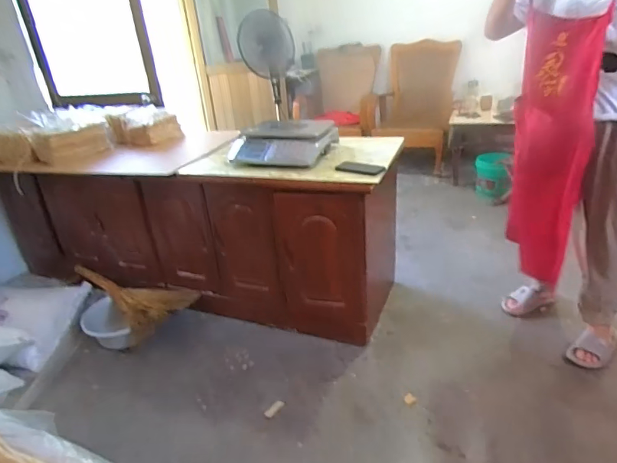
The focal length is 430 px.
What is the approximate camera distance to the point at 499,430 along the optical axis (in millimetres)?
1301

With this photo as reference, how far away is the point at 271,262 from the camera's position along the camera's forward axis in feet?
5.64

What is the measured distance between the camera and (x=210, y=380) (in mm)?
1579

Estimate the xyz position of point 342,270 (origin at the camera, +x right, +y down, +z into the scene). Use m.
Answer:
(0.128, 0.145, 1.609)

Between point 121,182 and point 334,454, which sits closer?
point 334,454

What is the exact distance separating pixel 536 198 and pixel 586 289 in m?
0.49

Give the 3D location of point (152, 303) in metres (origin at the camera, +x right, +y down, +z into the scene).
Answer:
(-0.654, 0.301, 1.795)

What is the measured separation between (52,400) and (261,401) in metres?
0.71

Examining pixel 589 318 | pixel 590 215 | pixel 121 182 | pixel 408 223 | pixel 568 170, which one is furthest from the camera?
pixel 408 223

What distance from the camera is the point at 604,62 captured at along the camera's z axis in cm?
123.4

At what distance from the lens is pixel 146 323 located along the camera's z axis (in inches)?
67.16

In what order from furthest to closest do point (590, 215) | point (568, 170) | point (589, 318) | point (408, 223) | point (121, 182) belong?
point (408, 223) → point (121, 182) → point (589, 318) → point (590, 215) → point (568, 170)

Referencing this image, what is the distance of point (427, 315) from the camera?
6.136 feet

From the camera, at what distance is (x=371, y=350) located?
1.68 m

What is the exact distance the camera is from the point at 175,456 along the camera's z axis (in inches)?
51.85

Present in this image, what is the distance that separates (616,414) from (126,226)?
6.428ft

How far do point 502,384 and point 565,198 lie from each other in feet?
2.18

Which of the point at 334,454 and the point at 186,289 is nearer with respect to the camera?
the point at 334,454

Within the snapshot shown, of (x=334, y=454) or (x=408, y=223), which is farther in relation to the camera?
(x=408, y=223)

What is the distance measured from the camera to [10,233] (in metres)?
2.11

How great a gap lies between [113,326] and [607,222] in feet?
5.93

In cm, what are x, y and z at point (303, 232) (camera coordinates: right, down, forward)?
(-2.0, 0.5, 160.2)

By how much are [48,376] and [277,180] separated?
107.7cm
